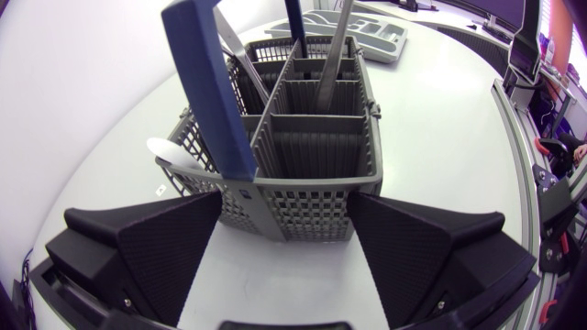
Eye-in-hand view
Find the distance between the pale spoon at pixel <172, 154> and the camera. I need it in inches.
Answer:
5.1
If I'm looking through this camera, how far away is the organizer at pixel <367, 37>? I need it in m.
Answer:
0.436
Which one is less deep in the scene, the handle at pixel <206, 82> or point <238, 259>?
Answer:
handle at pixel <206, 82>
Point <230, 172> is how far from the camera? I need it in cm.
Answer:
10.5
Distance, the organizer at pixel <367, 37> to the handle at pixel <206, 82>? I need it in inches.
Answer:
19.9
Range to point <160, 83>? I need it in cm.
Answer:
56.2
